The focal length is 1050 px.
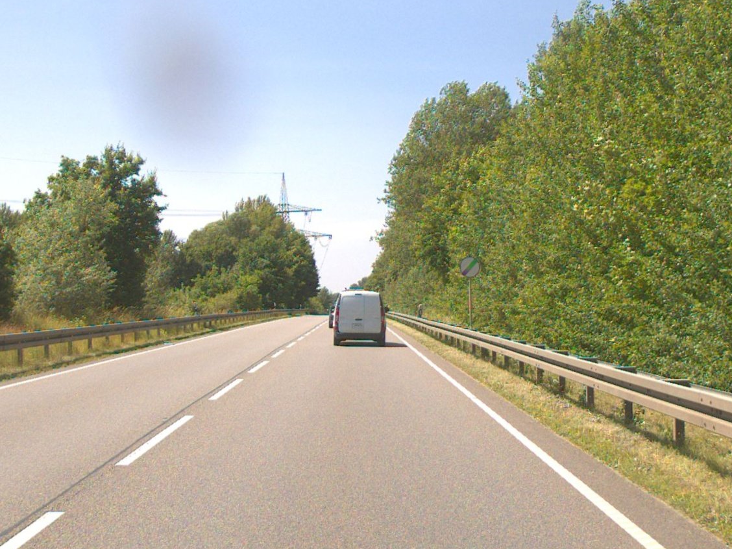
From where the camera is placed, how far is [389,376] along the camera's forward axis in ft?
67.4

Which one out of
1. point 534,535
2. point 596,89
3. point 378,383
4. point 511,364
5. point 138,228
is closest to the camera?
point 534,535

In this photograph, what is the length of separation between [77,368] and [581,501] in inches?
626

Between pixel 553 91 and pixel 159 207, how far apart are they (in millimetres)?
29932

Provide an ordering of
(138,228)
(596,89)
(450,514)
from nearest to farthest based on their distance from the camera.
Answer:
(450,514)
(596,89)
(138,228)

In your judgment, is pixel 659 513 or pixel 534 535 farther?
pixel 659 513

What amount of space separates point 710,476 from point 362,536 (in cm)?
352

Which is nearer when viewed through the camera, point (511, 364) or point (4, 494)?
point (4, 494)

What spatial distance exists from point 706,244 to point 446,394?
4.64m

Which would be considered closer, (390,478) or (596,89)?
(390,478)

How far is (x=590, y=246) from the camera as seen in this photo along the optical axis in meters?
21.1

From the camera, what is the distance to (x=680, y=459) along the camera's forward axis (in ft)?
31.3

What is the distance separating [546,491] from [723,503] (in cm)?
140

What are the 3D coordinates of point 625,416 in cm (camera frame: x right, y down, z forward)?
(315, 164, 1263)

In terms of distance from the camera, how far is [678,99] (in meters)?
20.9

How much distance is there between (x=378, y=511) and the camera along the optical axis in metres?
7.52

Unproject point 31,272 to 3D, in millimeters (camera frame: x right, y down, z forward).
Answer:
(-12548, -84, 39413)

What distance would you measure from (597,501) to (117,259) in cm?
4797

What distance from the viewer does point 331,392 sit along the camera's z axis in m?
16.7

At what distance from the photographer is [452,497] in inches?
318

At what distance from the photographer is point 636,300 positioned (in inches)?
706

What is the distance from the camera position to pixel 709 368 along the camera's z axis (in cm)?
1368

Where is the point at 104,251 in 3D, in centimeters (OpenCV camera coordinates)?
(-1145, -95, 4593)
